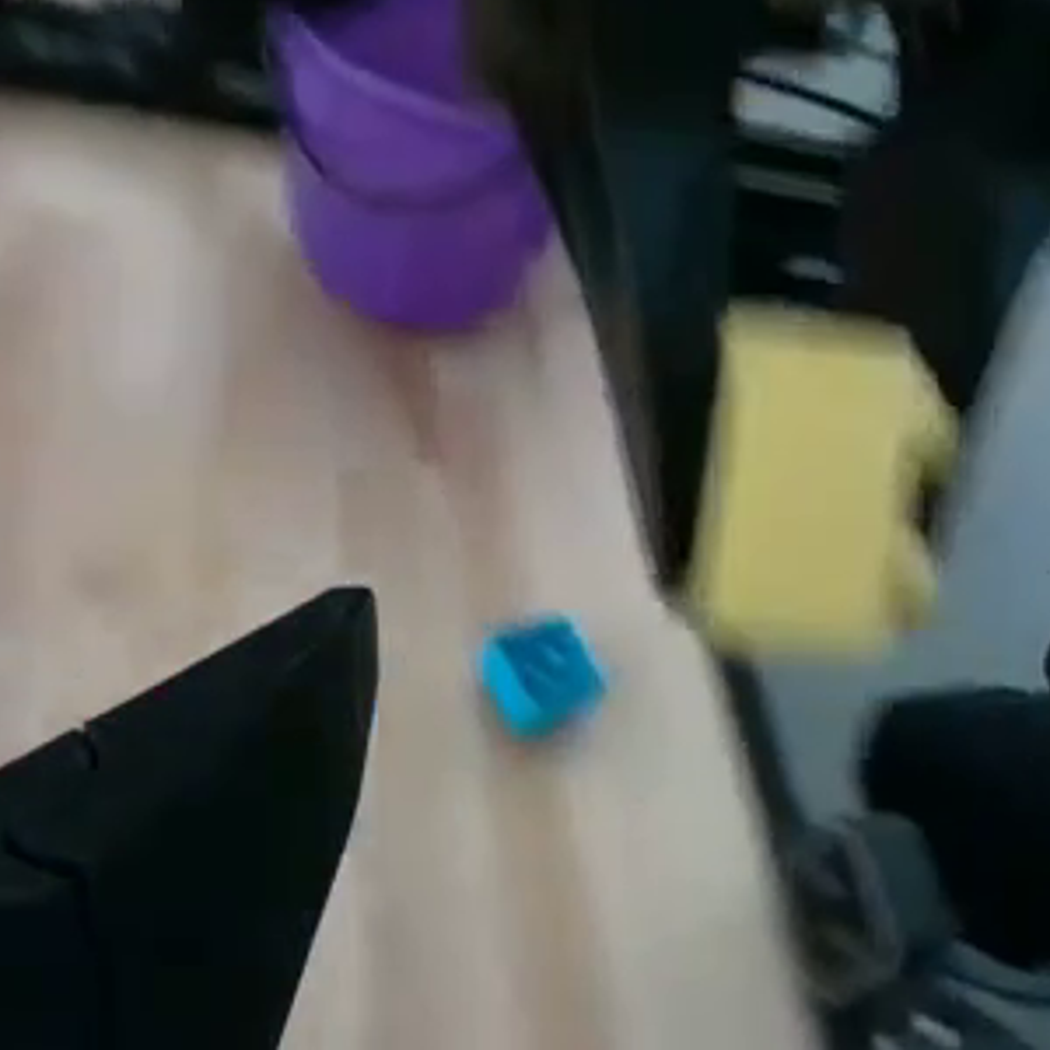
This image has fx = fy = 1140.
<question>Along the viewing direction, how far away is the yellow studded block at (831,421)? Answer in mm.</question>
<answer>127 millimeters</answer>
<question>open gripper how much for the blue block at (544,680)? Answer in mm.</question>
<answer>36 millimeters</answer>
<question>Compute the depth of the blue block at (544,680) in camera coordinates. Answer in mm.</question>
<answer>388 millimeters</answer>
